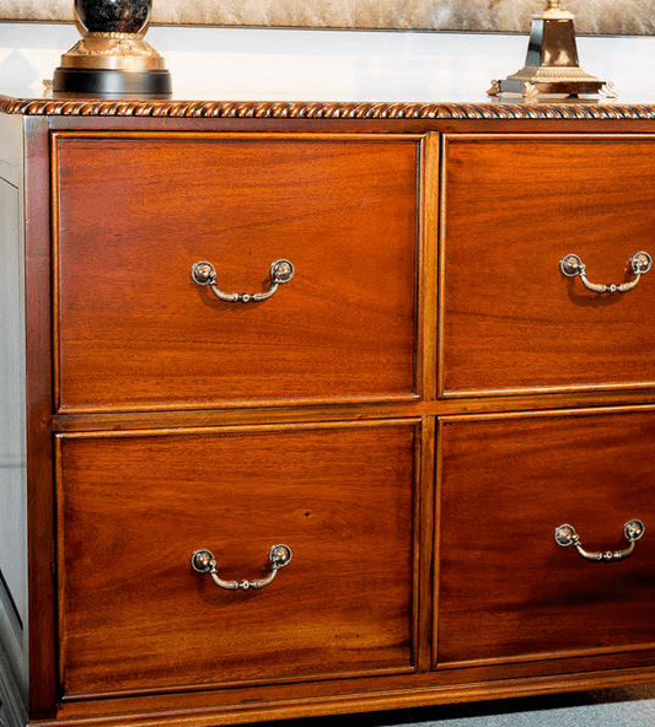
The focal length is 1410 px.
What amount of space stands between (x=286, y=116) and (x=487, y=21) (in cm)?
71

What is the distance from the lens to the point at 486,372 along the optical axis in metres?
1.68

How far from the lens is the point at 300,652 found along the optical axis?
1678 mm

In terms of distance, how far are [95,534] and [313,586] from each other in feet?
0.87

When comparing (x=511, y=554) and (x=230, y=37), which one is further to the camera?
(x=230, y=37)

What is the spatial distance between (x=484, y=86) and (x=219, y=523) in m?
0.92

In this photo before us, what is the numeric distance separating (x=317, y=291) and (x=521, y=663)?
0.54 m

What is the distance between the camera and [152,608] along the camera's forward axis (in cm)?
163

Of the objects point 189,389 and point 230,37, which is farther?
point 230,37

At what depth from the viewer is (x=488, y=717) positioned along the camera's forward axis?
2.04 meters

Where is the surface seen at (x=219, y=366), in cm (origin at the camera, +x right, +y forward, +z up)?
(-12, 160, 0)

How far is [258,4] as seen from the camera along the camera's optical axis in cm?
208

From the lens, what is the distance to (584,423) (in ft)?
5.65

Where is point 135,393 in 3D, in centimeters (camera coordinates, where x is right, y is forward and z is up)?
(-21, 158, -3)

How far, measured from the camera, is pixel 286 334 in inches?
63.6

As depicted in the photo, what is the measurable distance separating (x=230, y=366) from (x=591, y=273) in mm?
452

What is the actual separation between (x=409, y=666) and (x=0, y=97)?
831mm

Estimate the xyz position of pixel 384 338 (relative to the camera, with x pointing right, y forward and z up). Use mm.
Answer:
(66, 1647, 29)

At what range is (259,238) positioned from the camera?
1.59m

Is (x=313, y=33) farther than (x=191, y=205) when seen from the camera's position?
Yes

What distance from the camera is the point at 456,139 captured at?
1.63 meters
